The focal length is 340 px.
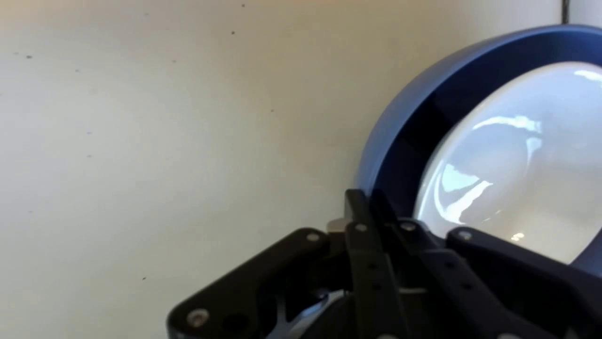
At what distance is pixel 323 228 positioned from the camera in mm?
263

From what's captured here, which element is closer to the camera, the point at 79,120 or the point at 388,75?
the point at 79,120

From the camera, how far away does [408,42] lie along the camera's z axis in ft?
0.72

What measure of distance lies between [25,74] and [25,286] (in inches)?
5.36

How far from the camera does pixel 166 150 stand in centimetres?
20.5

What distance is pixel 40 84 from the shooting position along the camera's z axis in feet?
0.57

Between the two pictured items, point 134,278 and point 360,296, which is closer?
point 360,296

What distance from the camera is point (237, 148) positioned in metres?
0.22

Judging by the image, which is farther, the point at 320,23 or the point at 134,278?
the point at 134,278

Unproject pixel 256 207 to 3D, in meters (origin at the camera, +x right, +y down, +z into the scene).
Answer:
(-0.033, 0.025, 0.239)

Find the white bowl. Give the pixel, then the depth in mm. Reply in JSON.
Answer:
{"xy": [522, 165], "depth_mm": 205}

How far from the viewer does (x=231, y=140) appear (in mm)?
214

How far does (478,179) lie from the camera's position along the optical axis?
0.20 metres

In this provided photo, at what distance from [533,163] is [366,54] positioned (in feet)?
0.39

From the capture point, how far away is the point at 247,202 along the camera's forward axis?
236 mm

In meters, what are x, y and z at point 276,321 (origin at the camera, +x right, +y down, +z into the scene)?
(-0.008, 0.045, 0.104)

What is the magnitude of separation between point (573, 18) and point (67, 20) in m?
0.31

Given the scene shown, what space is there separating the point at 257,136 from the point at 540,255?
0.518 feet
